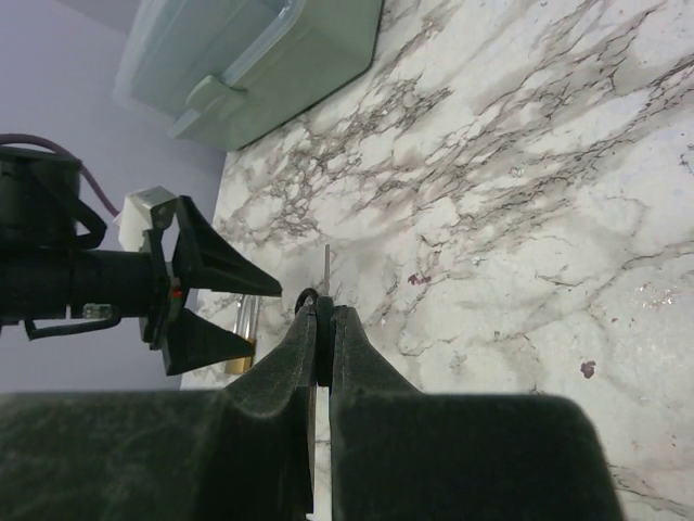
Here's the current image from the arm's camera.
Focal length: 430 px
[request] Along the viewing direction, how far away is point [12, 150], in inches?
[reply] 11.1 in.
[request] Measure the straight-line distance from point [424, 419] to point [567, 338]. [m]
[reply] 0.247 m.
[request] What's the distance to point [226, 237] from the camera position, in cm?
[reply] 71.9 cm.
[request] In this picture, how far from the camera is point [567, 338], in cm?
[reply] 24.6 cm.
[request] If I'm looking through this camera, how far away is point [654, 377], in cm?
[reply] 20.8 cm.
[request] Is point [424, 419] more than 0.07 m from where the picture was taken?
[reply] Nope.
